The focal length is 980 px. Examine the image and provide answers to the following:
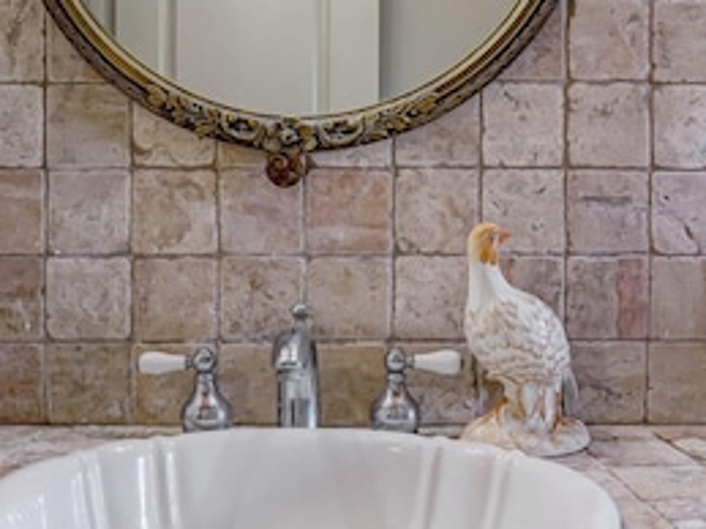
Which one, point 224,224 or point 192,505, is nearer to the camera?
point 192,505

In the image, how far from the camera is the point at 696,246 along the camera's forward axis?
114 cm

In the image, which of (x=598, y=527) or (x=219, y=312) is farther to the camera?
(x=219, y=312)

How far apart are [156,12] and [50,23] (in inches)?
5.0

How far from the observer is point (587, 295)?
114cm

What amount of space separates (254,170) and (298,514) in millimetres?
387

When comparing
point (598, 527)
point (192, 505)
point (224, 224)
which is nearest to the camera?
point (598, 527)

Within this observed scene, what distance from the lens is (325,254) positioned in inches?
44.5

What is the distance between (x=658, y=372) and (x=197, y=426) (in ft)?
1.74

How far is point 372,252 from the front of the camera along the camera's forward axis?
3.70 feet

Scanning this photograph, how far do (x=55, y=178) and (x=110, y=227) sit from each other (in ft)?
0.28

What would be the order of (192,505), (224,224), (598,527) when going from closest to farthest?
(598,527)
(192,505)
(224,224)

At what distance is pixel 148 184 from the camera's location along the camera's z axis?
1.12m

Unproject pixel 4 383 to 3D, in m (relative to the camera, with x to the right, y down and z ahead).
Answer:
(-0.40, 0.13, 1.14)

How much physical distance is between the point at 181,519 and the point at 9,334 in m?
0.34

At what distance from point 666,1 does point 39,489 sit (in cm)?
84

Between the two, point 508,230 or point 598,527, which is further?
point 508,230

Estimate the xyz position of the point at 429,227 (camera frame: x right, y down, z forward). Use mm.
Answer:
(88, -44, 1126)

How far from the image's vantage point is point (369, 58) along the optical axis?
1.09m

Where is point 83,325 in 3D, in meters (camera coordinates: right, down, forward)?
(-0.31, 0.07, 1.13)

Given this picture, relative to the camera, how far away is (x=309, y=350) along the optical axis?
1044 millimetres

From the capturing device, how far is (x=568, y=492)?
0.82 meters

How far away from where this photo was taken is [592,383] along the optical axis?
1.14m
